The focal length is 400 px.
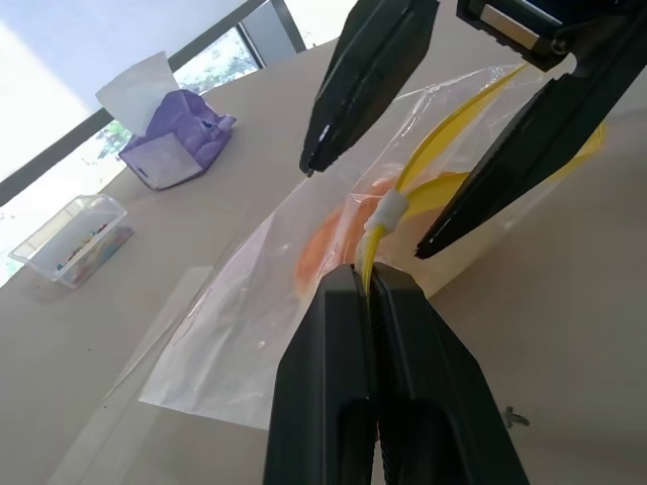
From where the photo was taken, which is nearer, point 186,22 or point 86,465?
point 86,465

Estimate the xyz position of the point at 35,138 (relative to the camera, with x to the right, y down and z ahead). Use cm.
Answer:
(-50.6, -19.6, 69.7)

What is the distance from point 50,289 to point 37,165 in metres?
0.396

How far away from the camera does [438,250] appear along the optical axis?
112 millimetres

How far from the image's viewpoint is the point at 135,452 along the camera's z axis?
0.663 ft

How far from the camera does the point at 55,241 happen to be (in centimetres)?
44.1

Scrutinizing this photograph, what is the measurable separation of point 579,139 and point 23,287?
555 millimetres

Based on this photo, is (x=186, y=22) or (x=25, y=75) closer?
(x=25, y=75)

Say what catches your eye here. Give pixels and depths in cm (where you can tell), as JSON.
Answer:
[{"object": "orange snack", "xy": [330, 237]}, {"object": "yellow strip", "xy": [376, 231], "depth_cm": 9.5}]

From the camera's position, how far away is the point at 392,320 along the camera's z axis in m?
0.071

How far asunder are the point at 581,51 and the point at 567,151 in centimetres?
2.5

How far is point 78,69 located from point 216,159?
0.487 m

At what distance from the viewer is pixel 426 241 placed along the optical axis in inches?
4.47

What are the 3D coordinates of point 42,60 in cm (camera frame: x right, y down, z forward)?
(-50.0, -34.0, 70.5)

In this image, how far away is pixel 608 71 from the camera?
0.096 metres

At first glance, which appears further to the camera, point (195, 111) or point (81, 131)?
point (81, 131)

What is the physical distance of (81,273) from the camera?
1.307ft

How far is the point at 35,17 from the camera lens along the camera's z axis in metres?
0.696
